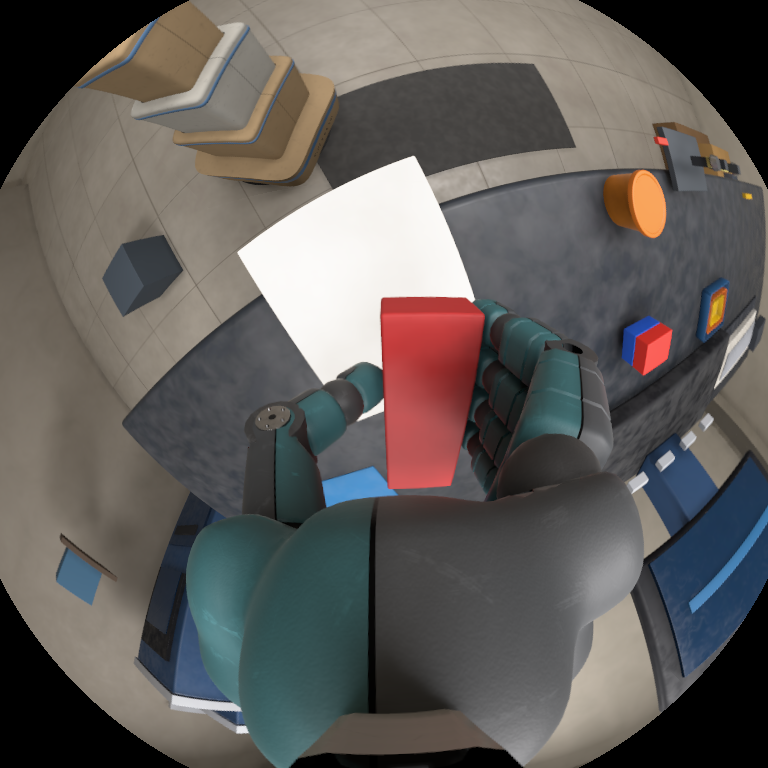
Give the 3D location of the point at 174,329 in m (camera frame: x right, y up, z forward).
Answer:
(-1.245, 0.324, 1.167)

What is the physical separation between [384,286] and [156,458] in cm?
65.2

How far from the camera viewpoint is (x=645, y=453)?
0.451m

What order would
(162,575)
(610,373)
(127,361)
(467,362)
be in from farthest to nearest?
1. (127,361)
2. (162,575)
3. (610,373)
4. (467,362)

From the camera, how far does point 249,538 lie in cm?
4.2

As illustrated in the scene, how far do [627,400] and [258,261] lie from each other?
2.359ft

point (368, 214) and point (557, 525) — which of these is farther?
point (368, 214)

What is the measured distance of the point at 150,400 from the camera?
13.79 inches

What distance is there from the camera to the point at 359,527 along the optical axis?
0.029m

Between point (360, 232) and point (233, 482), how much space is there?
542 mm

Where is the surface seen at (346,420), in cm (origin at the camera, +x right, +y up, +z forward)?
(-2.1, -2.0, 14.2)

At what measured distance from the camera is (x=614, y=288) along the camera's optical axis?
27.1 centimetres

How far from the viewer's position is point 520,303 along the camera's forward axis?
0.292m

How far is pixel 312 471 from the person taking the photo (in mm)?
100

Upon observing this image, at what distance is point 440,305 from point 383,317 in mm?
34

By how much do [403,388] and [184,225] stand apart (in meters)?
1.484

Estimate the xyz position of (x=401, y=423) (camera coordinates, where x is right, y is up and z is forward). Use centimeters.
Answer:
(1.1, -2.5, 16.5)

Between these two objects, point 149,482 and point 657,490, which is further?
point 149,482

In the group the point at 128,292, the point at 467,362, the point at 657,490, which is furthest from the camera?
the point at 128,292

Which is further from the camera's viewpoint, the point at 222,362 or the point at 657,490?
the point at 657,490

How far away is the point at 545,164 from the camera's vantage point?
0.769 meters

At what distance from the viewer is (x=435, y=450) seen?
0.590ft

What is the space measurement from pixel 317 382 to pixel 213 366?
6.37 inches
